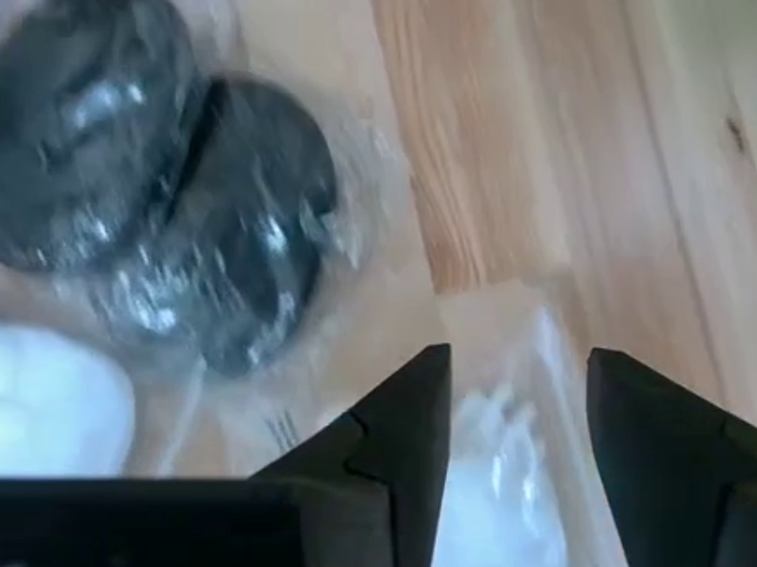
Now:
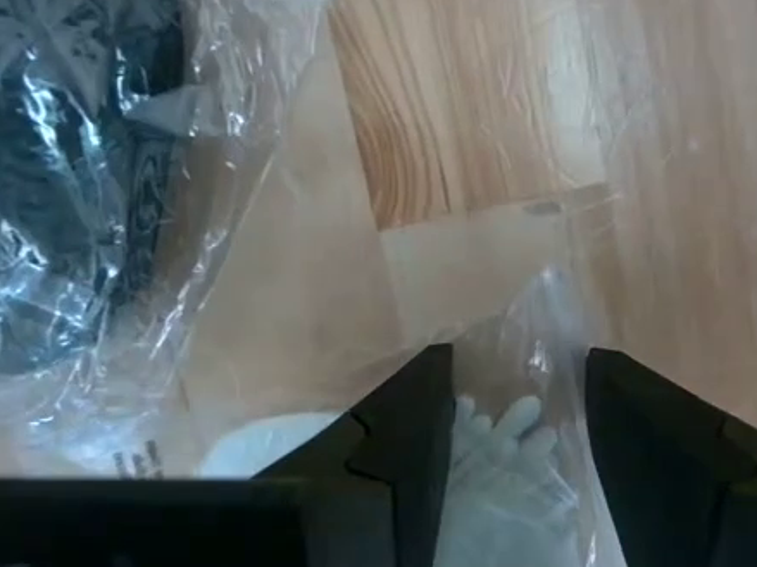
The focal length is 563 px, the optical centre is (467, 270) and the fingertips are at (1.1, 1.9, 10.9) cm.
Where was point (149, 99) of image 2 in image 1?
[315, 224]
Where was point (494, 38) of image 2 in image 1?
[503, 187]
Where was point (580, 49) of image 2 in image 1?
[554, 191]
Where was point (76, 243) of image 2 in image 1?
[271, 303]
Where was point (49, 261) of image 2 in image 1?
[255, 313]
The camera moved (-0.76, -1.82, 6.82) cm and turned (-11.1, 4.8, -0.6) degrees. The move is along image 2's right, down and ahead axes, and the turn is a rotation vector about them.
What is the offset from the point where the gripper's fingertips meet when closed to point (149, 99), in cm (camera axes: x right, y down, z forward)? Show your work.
In image 1: (315, 224)
Lens distortion: small
Without the rotation = (315, 224) rotated by (11.1, -4.8, 0.6) degrees = (257, 106)
Disparity in x = 257 - 149 = 108 px
Pixels from centre = 257 - 467 = -210 px
Depth = (focal length * move right - pixels from centre * move ahead) / disparity = (563 * (-0.76) - (-210) * 6.82) / 108 = (-427.88 - (-1432.2)) / 108 = 1004.32 / 108 = 9.3 cm
Right of the camera = (x - centre x) * depth / focal length = (149 - 467) * 9.3 / 563 = -5.3 cm
Down from the camera = (y - centre y) * depth / focal length = (99 - 270) * 9.3 / 563 = -2.8 cm
From the fingertips = (right, down, depth) - fingertips = (-5.3, -2.8, 9.3) - (1.1, 1.9, 10.9) = (-6.4, -4.7, -1.6) cm
Between the fingers? no
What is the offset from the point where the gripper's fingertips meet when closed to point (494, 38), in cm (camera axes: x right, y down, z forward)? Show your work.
In image 1: (503, 187)
Lens distortion: small
Without the rotation = (503, 187) rotated by (11.1, -4.8, 0.6) degrees = (458, 71)
Disparity in x = 458 - 494 = -36 px
Pixels from centre = 458 - 467 = -9 px
Depth = (focal length * move right - pixels from centre * move ahead) / disparity = (563 * (-0.76) - (-9) * 6.82) / (-36) = (-427.88 - (-61.38)) / (-36) = -366.5 / (-36) = 10.2 cm
Right of the camera = (x - centre x) * depth / focal length = (494 - 467) * 10.2 / 563 = 0.5 cm
Down from the camera = (y - centre y) * depth / focal length = (38 - 270) * 10.2 / 563 = -4.2 cm
From the fingertips = (right, down, depth) - fingertips = (0.5, -4.2, 10.2) - (1.1, 1.9, 10.9) = (-0.6, -6.1, -0.7) cm
Between the fingers? no
